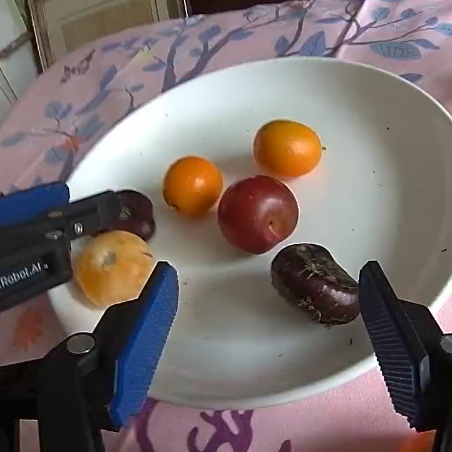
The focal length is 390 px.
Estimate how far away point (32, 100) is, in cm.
45.8
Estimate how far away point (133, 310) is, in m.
0.090
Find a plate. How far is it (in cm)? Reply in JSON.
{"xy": [390, 193], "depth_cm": 21.8}
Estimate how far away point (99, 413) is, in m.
0.060
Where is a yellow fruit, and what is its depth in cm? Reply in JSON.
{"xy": [286, 148], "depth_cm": 22.3}
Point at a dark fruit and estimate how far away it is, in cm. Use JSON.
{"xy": [307, 275], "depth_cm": 15.6}
